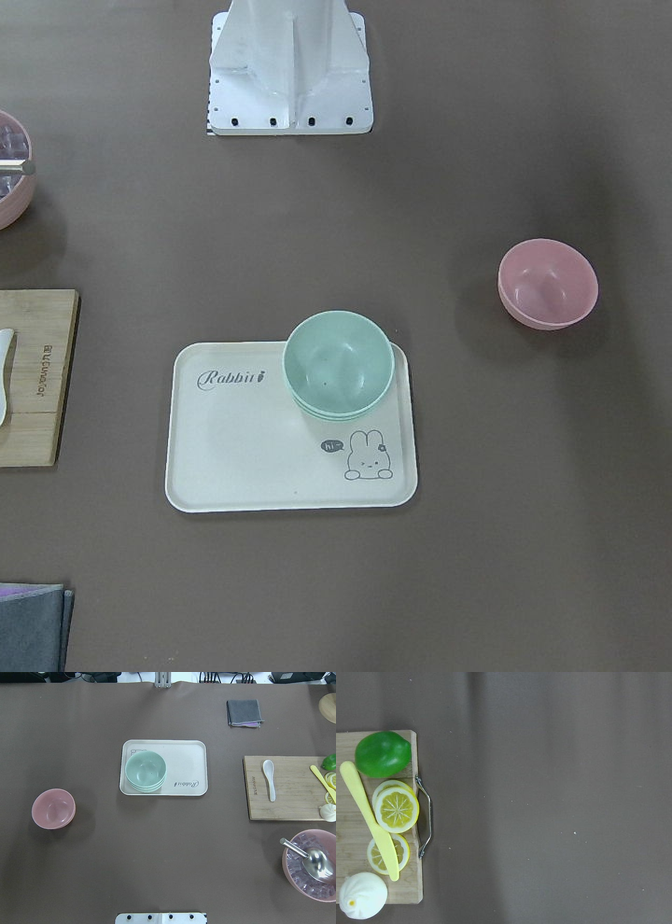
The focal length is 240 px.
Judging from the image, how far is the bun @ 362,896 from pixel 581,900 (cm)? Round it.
approx. 29 cm
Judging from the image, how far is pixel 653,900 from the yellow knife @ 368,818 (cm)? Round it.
approx. 41 cm
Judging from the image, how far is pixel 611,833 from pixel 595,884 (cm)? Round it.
approx. 7 cm
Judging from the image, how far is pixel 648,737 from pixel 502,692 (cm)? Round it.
approx. 21 cm
